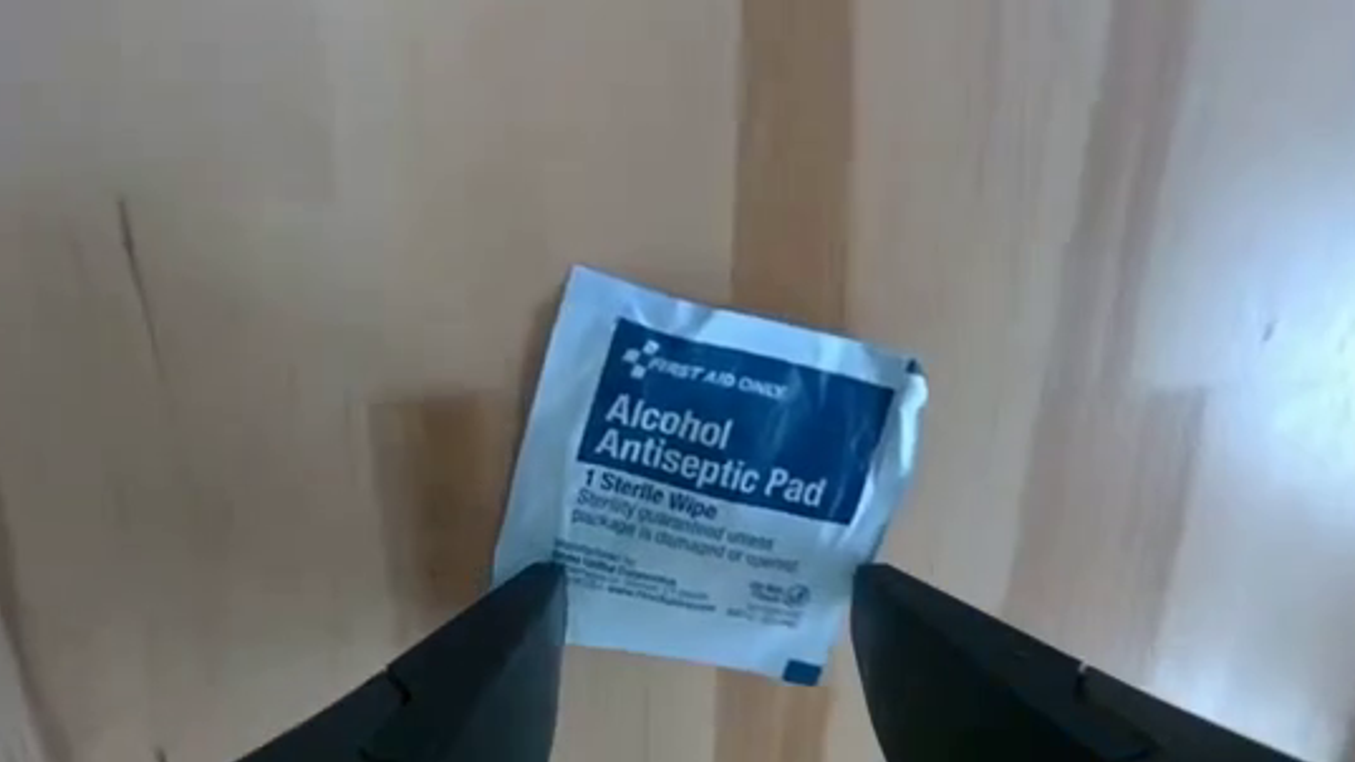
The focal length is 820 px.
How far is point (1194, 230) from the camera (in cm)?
10.1
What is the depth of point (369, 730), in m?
0.063
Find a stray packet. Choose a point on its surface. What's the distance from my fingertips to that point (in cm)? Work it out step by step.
Where the fingertips would meet: pixel (721, 595), depth: about 10.9 cm
Stray packet: pixel (717, 452), depth: about 10.2 cm
Ahead = object depth - fingertip depth = 10.2 - 10.9 = -0.7 cm
Right of the fingertips: about -0.1 cm
Down from the fingertips: about -1.9 cm
Total distance = sqrt(ahead^2 + right^2 + down^2) = sqrt((-0.7)^2 + (-0.1)^2 + (-1.9)^2) = 2.0 cm
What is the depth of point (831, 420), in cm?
10.2
